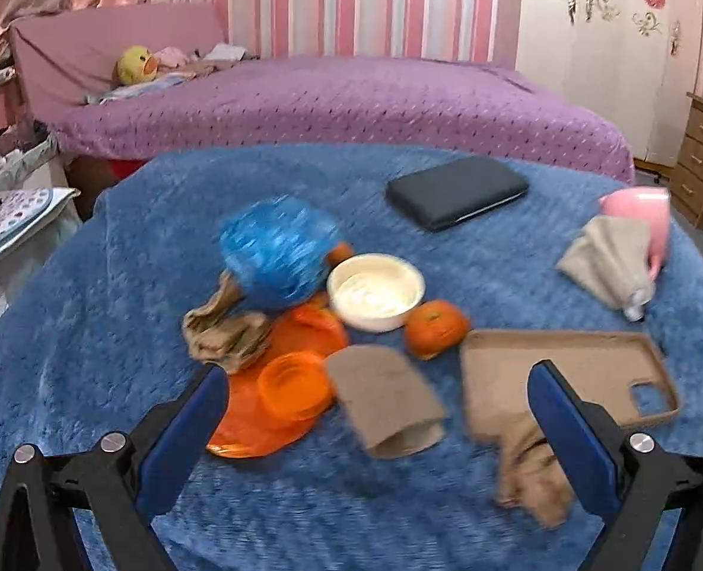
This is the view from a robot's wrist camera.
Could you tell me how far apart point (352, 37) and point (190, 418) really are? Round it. 299 centimetres
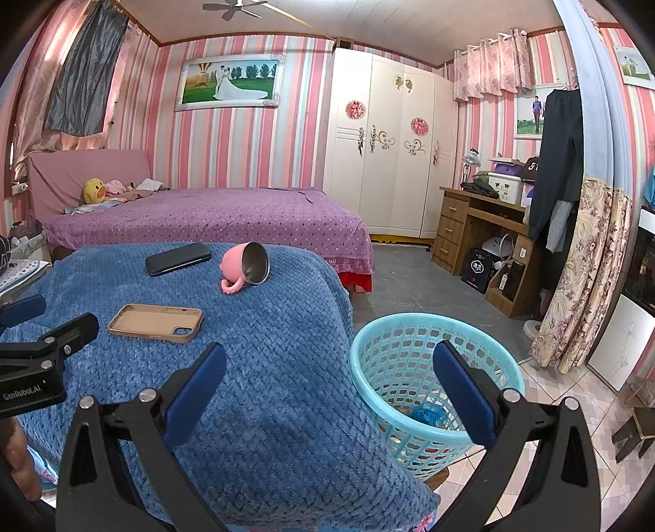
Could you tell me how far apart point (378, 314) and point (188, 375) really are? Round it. 134 centimetres
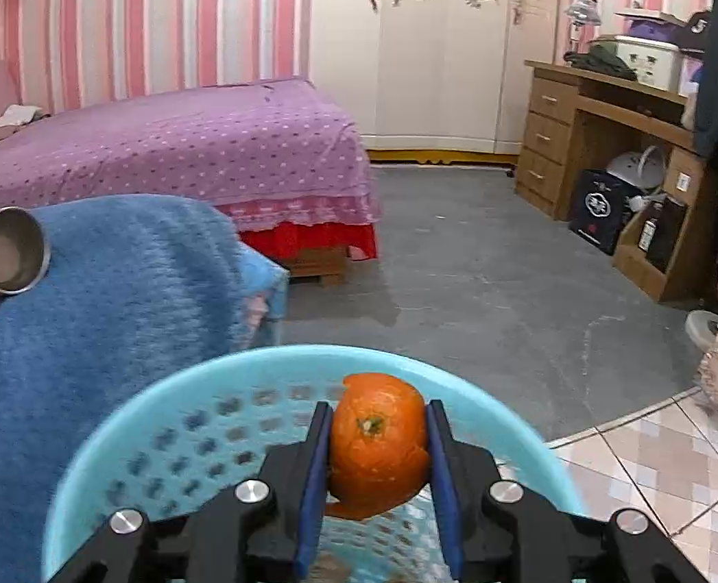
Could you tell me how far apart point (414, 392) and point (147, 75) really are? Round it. 312 centimetres
